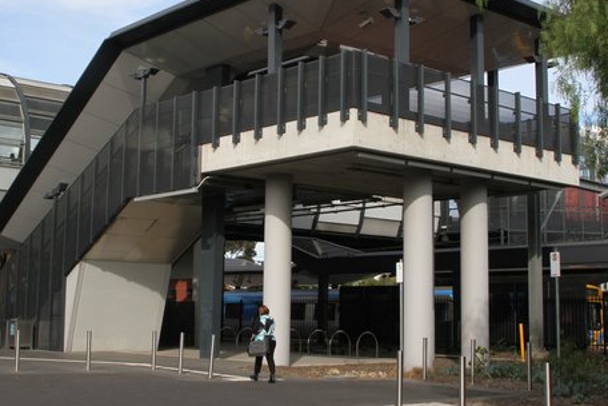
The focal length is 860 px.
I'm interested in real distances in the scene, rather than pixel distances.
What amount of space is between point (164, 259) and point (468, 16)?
11731 mm

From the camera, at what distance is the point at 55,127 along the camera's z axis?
26004 millimetres

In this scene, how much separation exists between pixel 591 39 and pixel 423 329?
10719 millimetres

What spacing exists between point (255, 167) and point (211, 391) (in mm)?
6768

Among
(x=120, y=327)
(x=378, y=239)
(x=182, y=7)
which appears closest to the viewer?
(x=182, y=7)

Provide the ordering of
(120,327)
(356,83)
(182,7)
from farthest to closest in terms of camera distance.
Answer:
(120,327), (182,7), (356,83)

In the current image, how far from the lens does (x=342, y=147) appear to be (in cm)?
1775

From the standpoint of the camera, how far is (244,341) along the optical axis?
36696 millimetres

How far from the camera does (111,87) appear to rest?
82.8 feet

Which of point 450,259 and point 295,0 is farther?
point 450,259

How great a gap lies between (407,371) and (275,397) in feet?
19.8

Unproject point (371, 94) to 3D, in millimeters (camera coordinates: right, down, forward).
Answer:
(1433, -2313, 18242)

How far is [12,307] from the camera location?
97.8ft

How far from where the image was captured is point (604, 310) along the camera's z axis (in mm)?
25371

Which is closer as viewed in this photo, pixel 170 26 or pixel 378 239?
pixel 170 26

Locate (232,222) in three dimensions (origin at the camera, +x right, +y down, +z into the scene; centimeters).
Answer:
(-269, 73, 3238)

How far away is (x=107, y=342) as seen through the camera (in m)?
25.9

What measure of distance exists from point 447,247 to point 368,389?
16.3 metres

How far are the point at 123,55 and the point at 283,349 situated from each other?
31.8ft

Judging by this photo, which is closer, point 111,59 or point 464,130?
point 464,130

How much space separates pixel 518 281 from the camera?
30118mm

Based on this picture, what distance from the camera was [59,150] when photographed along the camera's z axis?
26.7m

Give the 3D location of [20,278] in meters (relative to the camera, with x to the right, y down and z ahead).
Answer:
(-9.67, 2.57, 29.32)
